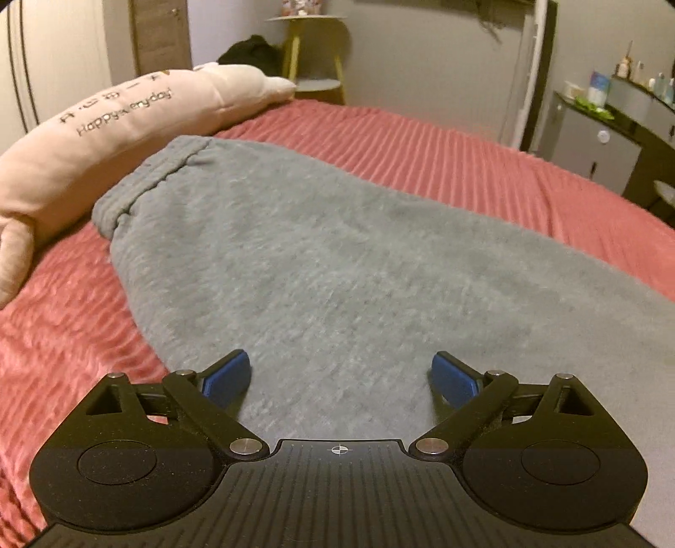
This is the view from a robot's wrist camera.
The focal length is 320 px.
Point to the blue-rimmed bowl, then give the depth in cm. I don't see a blue-rimmed bowl.
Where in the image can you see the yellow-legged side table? [318, 86]
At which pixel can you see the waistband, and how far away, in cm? [139, 186], 21.3 cm
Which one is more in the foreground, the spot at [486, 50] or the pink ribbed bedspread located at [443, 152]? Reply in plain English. It looks like the pink ribbed bedspread located at [443, 152] is nearer.
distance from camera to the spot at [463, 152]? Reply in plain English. I'd estimate 41.7 cm.
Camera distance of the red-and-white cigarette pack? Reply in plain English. I'd need a view that shows the red-and-white cigarette pack, and this one doesn't.
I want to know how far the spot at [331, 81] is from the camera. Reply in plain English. Around 149.5 cm.
